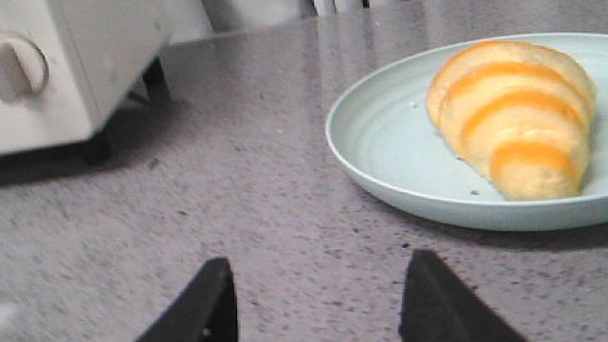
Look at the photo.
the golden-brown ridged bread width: 3.4 inches
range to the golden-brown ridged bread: 11.4 inches
